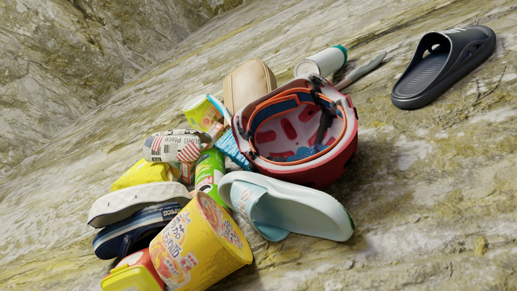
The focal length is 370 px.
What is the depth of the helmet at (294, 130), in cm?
65.6
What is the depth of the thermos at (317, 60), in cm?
95.0
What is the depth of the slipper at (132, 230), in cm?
71.8
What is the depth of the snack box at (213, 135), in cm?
92.4
